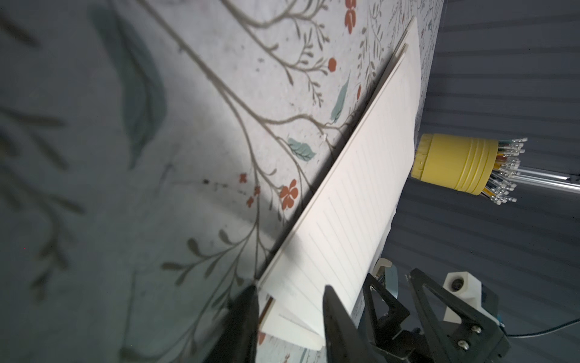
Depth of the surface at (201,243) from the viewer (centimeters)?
Roughly 6.5cm from the viewpoint.
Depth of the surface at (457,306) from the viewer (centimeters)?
Roughly 18.3cm from the viewpoint.
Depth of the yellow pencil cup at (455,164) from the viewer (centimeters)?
Roughly 42.8cm from the viewpoint.
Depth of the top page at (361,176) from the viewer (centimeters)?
Roughly 15.2cm from the viewpoint.
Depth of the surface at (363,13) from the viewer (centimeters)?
Roughly 12.0cm from the viewpoint.
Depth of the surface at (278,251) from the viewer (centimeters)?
Roughly 10.2cm from the viewpoint.
